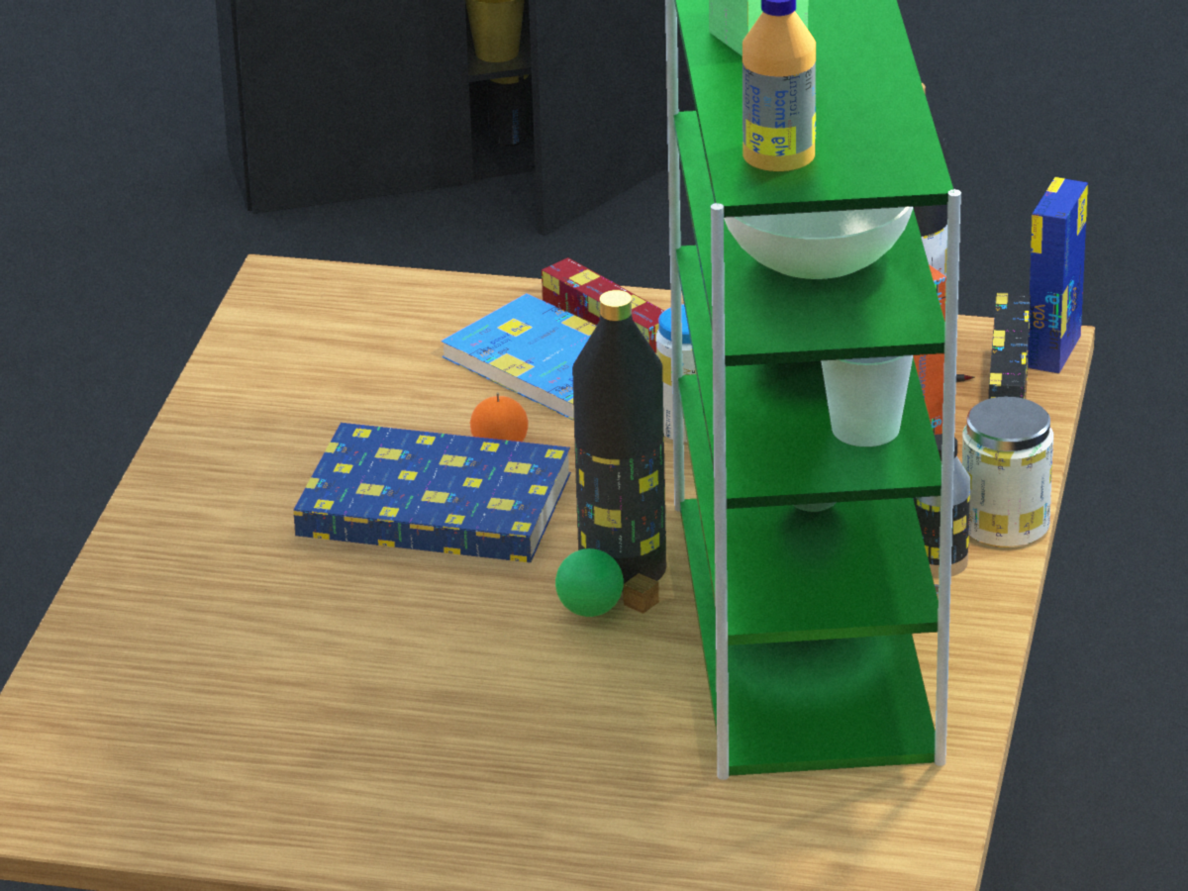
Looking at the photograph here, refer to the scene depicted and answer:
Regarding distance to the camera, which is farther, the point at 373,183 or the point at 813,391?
the point at 373,183

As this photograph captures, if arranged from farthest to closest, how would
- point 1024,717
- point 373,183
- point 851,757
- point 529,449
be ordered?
point 373,183 → point 1024,717 → point 529,449 → point 851,757

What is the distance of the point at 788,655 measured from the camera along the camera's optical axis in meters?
3.930

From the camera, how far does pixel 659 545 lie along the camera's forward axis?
404.5cm

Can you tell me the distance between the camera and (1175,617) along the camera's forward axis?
507.6 cm

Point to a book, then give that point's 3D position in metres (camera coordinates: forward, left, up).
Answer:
[525, 350], at (4.401, 0.074, 0.102)

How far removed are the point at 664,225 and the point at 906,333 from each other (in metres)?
2.388

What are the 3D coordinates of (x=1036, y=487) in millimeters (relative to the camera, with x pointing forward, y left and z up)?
(4061, -439, -42)

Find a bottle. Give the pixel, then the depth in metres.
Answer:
(620, 443), 3.955 metres

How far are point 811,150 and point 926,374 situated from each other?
2.343 ft

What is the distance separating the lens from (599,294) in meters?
4.456

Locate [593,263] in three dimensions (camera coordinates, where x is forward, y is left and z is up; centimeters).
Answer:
(585.2, 0.1, 26.0)

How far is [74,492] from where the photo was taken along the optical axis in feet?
17.651

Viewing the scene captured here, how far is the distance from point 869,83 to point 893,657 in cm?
59.6

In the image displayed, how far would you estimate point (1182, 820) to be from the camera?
186.33 inches

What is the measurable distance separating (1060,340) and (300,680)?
94.5 cm

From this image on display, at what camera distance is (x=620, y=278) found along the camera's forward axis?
19.077 ft

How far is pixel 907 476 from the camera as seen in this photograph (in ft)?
11.967

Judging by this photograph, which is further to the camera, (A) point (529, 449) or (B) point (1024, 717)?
(B) point (1024, 717)
